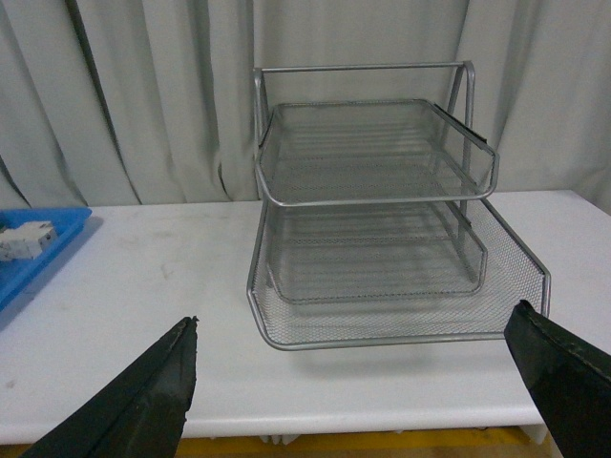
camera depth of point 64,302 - 19.8 inches
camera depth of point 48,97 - 24.0 inches
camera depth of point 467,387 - 14.9 inches
